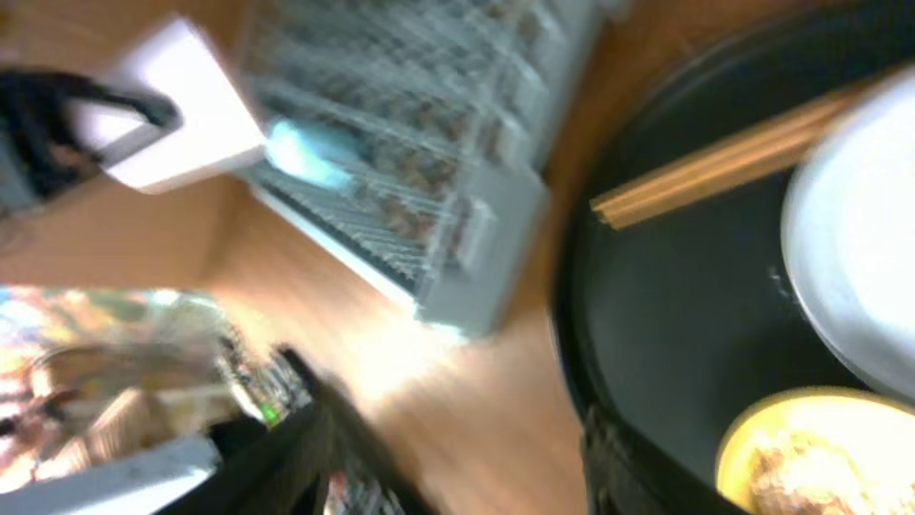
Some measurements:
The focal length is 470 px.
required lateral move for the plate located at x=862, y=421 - Right
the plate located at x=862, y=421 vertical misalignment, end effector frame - Down by 11.0 cm
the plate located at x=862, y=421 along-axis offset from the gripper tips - 11.5 cm
